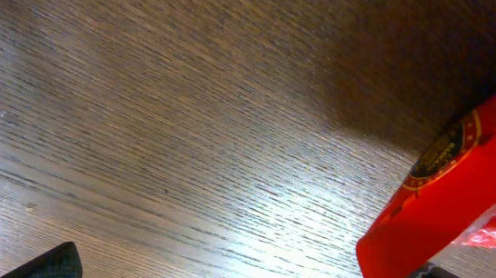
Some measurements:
The horizontal and vertical correction to target the red packet at 451,205 is 5.7 centimetres right and 2.8 centimetres up.
In camera coordinates, the red packet at 451,205 has a depth of 7.3 centimetres.
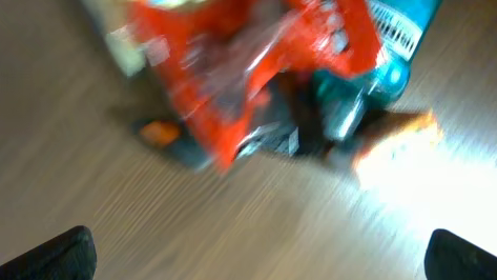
The horizontal and vertical correction to target the orange pack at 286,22 is 1.7 centimetres right and 3.8 centimetres up.
In camera coordinates, the orange pack has a depth of 21.5 centimetres.
